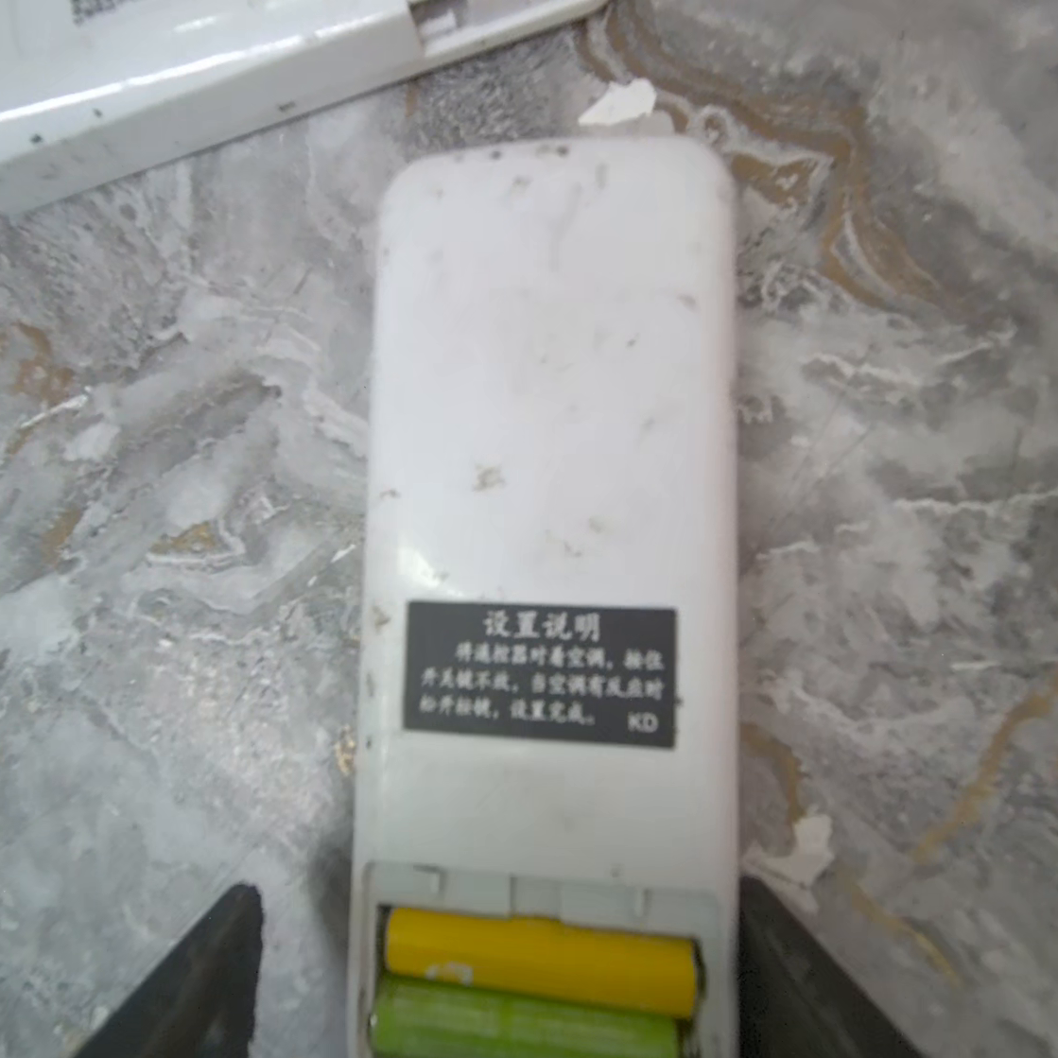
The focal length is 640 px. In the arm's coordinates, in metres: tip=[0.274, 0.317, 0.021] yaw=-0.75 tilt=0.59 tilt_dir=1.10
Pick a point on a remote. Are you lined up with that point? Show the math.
Remote: pixel (550, 394)
Where the gripper would land: (482, 917)
Error right in the image ≈ 0.012 m
Error up in the image ≈ 0.071 m
Image right, in the arm's axes = (cos(yaw), sin(yaw)) = (cos(-0.75), sin(-0.75)) = (0.732, -0.682)
Image up, in the arm's axes = (-sin(yaw), cos(yaw)) = (0.682, 0.732)
Move = error right · image right + error up · image up = 0.012 · (0.732, -0.682) + 0.071 · (0.682, 0.732) = (0.057, 0.044) m
Target = tip + move = (0.274, 0.317) + (0.057, 0.044) = (0.331, 0.361) m
Distance to move = √(0.057² + 0.044²) = 0.072 m
Lined up (within 0.02 m)? 0.072 ≥ 0.02, so no
